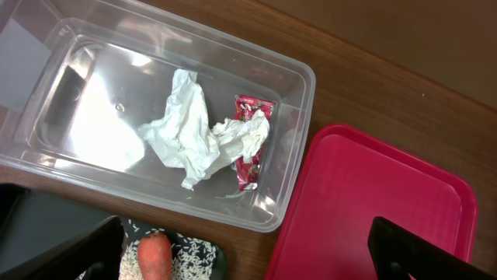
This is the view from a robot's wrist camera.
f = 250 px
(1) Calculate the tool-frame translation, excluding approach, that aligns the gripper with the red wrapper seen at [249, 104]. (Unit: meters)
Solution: The alignment correction needed for the red wrapper seen at [249, 104] in gripper coordinates is 0.001 meters to the right and 0.036 meters down.
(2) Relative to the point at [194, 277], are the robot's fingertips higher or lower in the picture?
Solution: The robot's fingertips are higher in the picture.
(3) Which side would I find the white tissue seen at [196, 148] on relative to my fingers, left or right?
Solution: I'd say left.
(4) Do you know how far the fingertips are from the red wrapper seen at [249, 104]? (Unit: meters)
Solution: I'd put it at 0.264 meters.
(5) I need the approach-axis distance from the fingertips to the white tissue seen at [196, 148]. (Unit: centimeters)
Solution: Around 19.8 centimeters to go.
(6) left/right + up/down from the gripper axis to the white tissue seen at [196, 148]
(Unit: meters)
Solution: It's 0.063 meters to the left and 0.070 meters down in the gripper's frame.
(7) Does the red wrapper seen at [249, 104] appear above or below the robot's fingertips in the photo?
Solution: The red wrapper seen at [249, 104] appears above the robot's fingertips in the photo.
